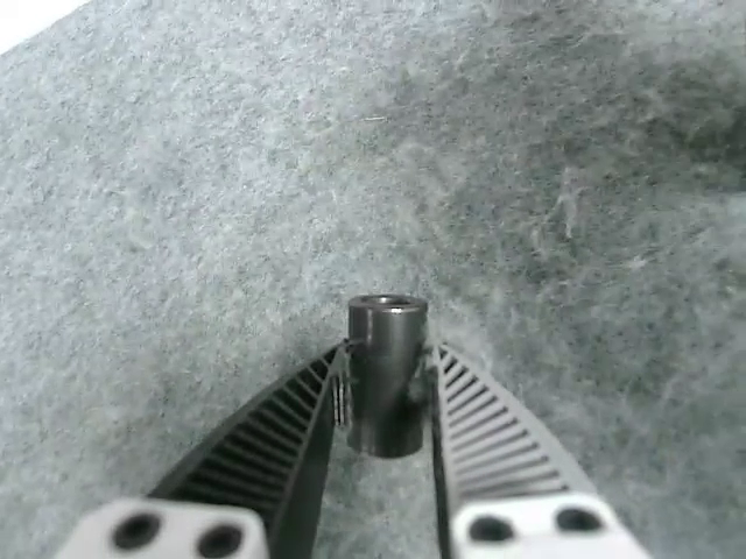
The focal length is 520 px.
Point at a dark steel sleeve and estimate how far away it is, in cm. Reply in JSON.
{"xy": [387, 323], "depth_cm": 12.4}
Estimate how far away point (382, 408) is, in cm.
12.6
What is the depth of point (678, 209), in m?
0.173
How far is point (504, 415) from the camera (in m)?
0.102
